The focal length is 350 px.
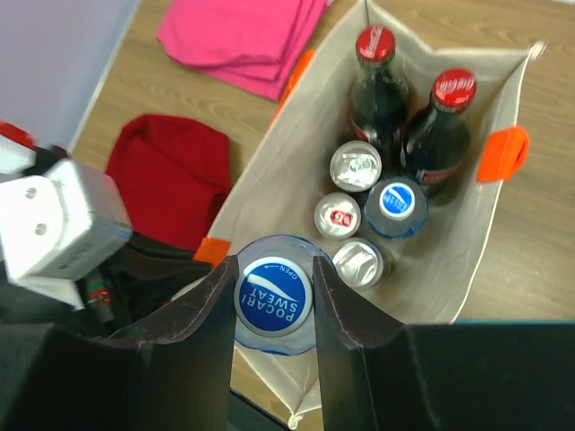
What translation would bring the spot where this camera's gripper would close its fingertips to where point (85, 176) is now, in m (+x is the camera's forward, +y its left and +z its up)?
(0.011, 0.087, 0.038)

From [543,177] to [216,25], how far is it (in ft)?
1.798

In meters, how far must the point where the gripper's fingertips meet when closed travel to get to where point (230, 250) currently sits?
0.184

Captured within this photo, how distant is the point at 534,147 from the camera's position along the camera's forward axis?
46.5cm

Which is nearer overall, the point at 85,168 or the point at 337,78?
the point at 85,168

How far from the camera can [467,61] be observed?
10.09 inches

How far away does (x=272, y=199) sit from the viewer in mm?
352

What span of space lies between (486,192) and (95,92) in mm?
742

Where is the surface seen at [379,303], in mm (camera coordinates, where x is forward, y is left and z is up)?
(467, -119, -113)

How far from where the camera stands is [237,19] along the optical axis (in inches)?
22.87

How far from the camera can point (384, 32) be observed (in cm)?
24.6

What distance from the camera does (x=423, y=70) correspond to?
28.4 cm

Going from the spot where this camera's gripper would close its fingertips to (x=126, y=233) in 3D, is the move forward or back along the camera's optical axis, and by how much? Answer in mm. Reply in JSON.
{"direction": "forward", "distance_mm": 21}

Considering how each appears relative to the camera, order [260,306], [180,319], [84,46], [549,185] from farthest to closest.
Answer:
1. [84,46]
2. [549,185]
3. [260,306]
4. [180,319]

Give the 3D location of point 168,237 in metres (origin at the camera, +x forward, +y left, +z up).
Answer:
(0.558, 0.193, -0.032)

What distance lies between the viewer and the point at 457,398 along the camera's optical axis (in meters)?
0.030

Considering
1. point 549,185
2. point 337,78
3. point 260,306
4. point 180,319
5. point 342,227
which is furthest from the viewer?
point 549,185

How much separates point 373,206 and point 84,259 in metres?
0.258

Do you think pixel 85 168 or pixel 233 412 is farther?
pixel 233 412

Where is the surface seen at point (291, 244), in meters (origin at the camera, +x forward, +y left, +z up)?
(0.160, -0.001, -0.012)

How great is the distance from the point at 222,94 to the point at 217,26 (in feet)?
0.367

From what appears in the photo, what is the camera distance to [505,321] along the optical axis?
475mm

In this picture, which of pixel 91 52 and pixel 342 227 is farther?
pixel 91 52

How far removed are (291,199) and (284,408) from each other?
32.8cm

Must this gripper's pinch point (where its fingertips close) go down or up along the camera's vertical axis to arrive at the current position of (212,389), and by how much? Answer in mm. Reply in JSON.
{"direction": "down", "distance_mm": 26}

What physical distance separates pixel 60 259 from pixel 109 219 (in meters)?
0.028

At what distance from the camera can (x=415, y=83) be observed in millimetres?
305
